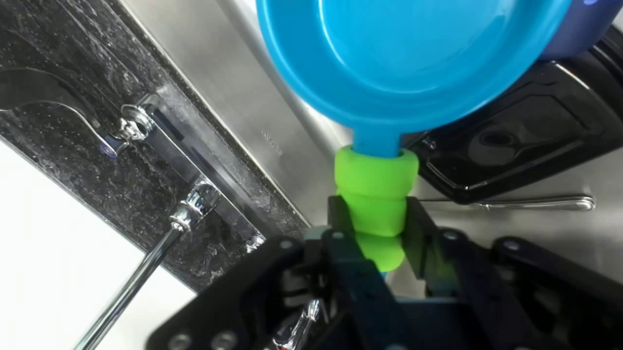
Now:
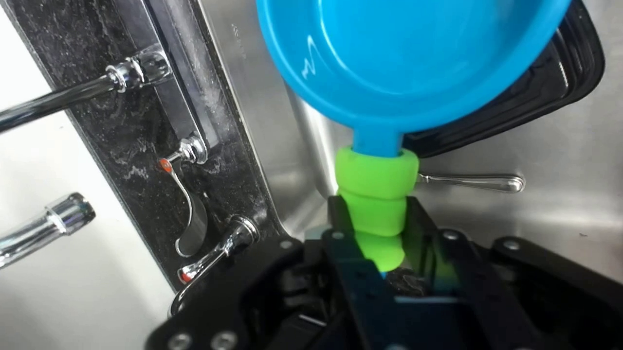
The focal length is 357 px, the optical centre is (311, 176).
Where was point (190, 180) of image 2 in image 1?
hidden
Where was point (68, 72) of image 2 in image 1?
[136, 221]
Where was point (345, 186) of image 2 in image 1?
moved
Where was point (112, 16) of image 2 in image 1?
[153, 152]
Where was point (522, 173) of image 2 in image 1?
[591, 191]
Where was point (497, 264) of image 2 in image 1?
on the gripper
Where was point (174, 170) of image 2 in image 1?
hidden
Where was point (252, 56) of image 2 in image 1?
[286, 145]
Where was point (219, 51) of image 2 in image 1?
[257, 159]
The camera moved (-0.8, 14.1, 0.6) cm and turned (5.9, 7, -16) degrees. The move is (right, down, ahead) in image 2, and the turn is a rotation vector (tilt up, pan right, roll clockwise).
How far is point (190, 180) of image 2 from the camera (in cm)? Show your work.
In image 1: hidden, so can't triangulate
Estimated depth ≈ 51.0 cm
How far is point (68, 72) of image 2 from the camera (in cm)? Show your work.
In image 1: (136, 221)
Lens distortion: small
Without the rotation = (136, 221) rotated by (-5.9, -7, 16) degrees = (64, 202)
Disparity in y = 202 - 72 = 130 px
Pixels from centre = 202 - 176 = 26 px
Depth = (focal length · move down - pixels from centre · move ahead) / disparity = (357 · 14.1 - 26 · 0.6) / 130 = (5033.7 - 15.6) / 130 = 5018.1 / 130 = 38.6 cm
